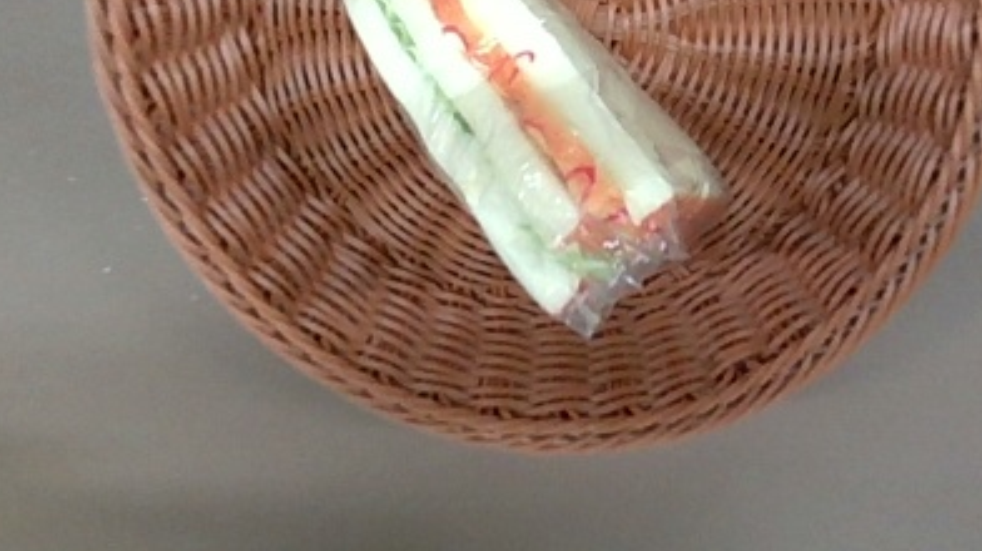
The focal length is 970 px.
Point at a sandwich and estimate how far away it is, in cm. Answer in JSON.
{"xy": [514, 136], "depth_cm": 26.3}
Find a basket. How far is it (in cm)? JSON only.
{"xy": [865, 296], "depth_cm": 32.7}
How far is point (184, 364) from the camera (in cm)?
40.7
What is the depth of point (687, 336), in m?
0.36
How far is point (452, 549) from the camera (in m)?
0.44
